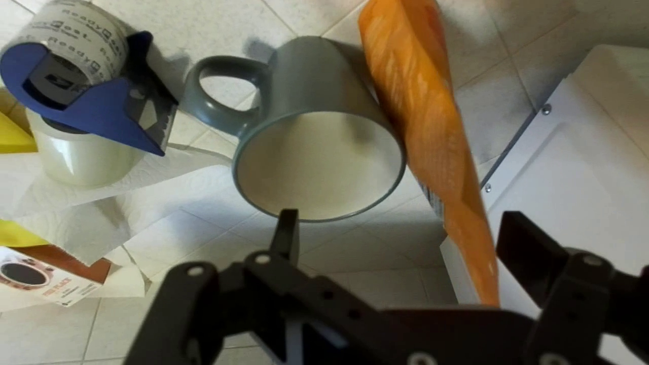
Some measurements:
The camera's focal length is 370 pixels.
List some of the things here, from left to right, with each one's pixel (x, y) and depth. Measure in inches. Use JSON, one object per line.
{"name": "coffee pod box", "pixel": [47, 272], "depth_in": 15.8}
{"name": "blue tape dispenser", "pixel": [72, 66], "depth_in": 8.3}
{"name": "clear tape roll", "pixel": [86, 159], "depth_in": 9.8}
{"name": "white paper towel", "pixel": [88, 224], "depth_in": 12.6}
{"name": "clear tape roll", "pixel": [88, 46], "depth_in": 8.0}
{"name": "gray mug", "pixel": [316, 141], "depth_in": 10.9}
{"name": "orange snack bag", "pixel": [404, 44], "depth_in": 7.1}

